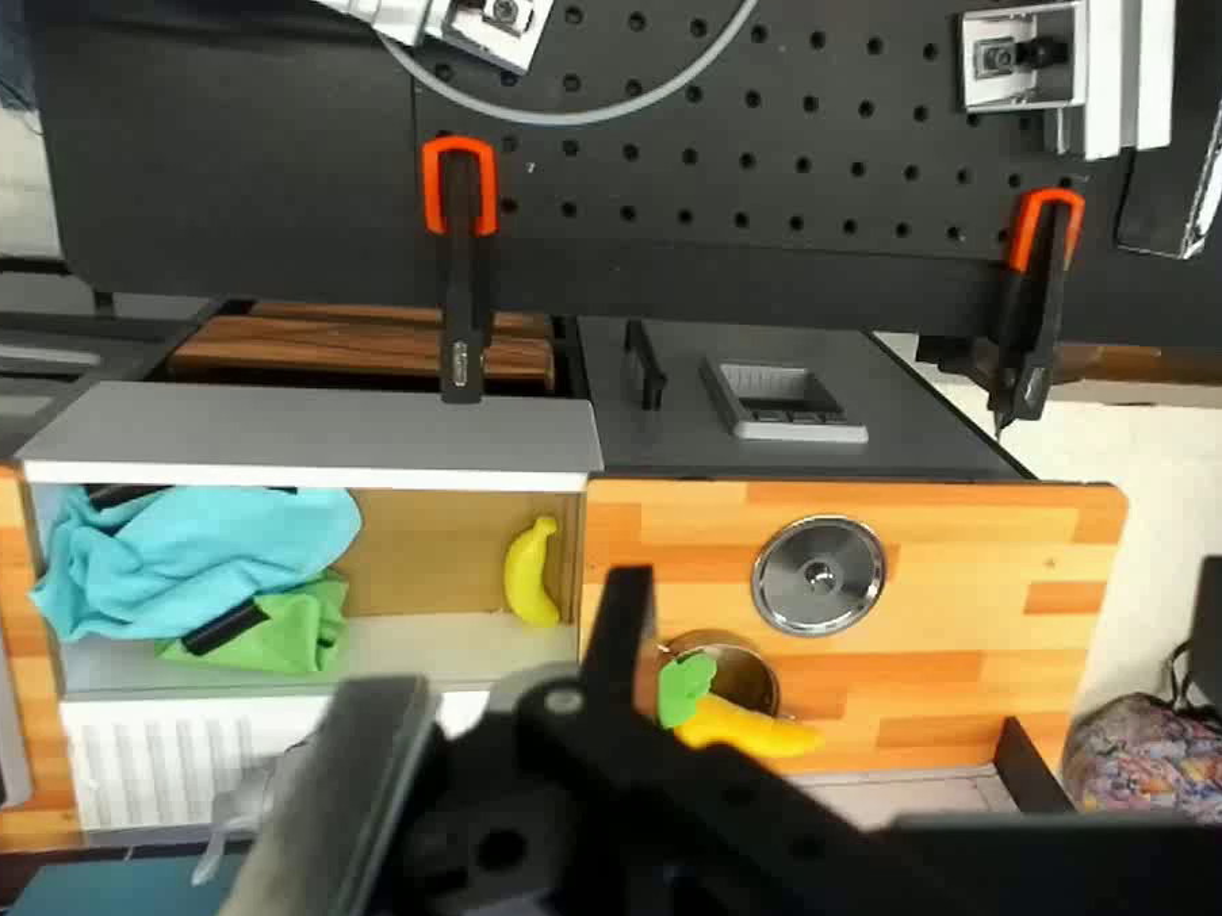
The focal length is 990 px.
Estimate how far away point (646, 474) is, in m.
0.67
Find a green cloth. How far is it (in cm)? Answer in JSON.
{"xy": [288, 644], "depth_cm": 69.7}
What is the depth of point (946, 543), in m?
0.73
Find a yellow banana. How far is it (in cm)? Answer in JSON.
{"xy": [523, 566], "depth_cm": 76.6}
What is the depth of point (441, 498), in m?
0.75
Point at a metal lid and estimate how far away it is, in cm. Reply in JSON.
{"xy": [823, 563], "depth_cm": 71.0}
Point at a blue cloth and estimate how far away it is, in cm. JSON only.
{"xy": [168, 556], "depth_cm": 67.3}
